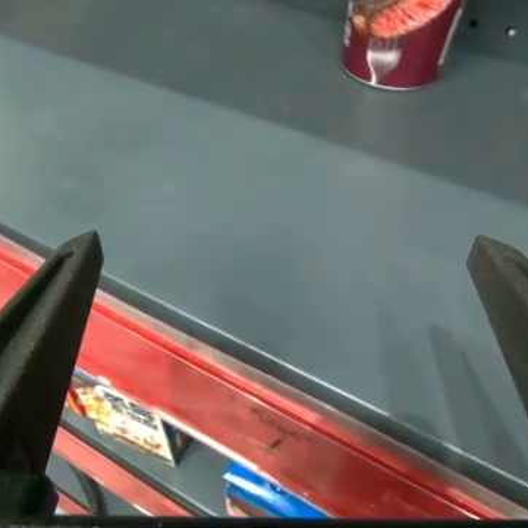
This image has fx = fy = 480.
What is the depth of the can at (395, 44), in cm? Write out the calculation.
Real span ≈ 7.1 cm
Endpoints: (345, 44), (448, 44)
Span in the image = 448 - 345 = 103 px
Distance = focal length × real span / span in the image = 480 × 7.1 / 103 = 33.1 cm
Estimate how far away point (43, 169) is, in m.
0.282
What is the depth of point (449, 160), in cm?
27.6
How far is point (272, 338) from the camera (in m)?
0.207
